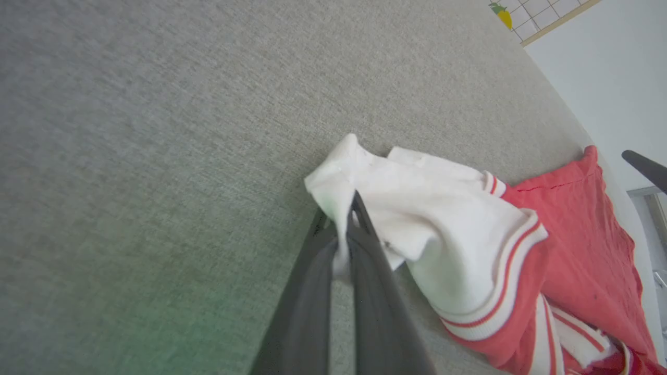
Question: Where along the depth axis is the point at (172, 148), counting from the camera, in mm? Write numbers in words.
Answer: Ninety-seven millimetres

Question: Depth of the point at (575, 79) minus depth of the point at (559, 24), in mm? Write numbers in words.
Answer: One hundred thirty-one millimetres

Question: From where this photo was taken, how far away is the point at (417, 56), in mm? Write numbers in words.
Answer: One hundred eighty-two millimetres

Question: Tell me the distance between the camera and the point at (179, 312). (in mm) Write numbers in words.
Answer: Eighty-nine millimetres

